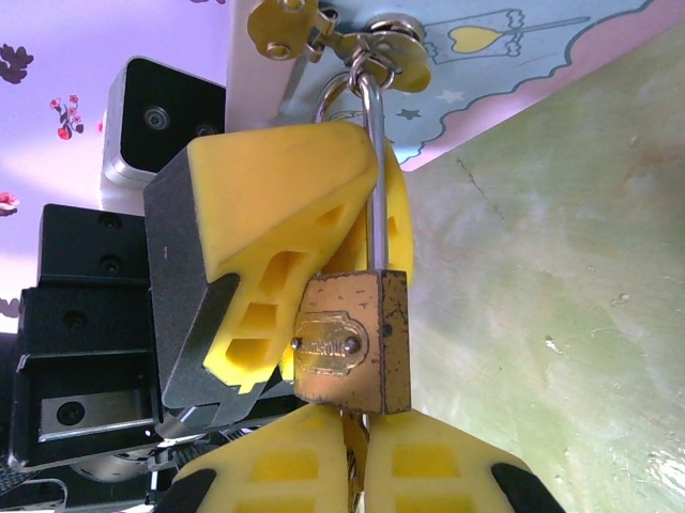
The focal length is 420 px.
> Let me know the depth of the padlock at pixel (350, 342). I need it in cm. A rough figure will do. Format: JSON
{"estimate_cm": 8}
